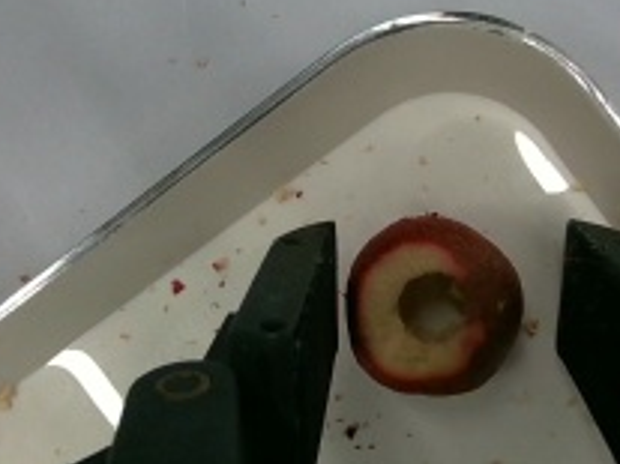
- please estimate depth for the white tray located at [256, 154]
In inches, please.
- That's 4.6in.
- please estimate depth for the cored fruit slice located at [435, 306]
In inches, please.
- That's 4.0in.
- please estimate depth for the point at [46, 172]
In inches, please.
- That's 5.7in.
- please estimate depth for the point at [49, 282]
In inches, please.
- That's 4.7in.
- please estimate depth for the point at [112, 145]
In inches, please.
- That's 5.5in.
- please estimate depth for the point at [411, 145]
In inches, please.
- That's 4.7in.
